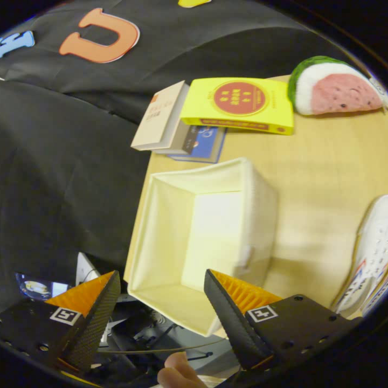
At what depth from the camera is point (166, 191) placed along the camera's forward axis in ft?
1.112

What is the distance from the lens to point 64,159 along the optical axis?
623 millimetres

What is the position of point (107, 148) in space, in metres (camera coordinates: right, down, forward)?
(-0.431, -0.274, 0.784)

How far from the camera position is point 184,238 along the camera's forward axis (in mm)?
398

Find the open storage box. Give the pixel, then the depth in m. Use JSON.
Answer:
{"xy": [263, 200], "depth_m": 0.241}

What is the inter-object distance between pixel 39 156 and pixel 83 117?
317mm

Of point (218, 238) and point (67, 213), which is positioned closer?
point (218, 238)

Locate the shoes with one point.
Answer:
[376, 253]

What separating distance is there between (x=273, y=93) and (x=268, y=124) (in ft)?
0.386

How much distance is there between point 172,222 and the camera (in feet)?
1.186

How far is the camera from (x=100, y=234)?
31.38 inches

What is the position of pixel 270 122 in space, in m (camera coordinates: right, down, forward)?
(0.174, -0.178, 0.324)

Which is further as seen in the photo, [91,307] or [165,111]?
[165,111]

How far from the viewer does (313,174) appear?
293mm

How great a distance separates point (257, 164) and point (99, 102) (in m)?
0.826

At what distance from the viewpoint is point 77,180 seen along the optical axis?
69.0 cm

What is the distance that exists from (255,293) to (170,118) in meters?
0.475

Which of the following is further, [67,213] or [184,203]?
[67,213]

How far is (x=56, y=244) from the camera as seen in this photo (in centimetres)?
61.5
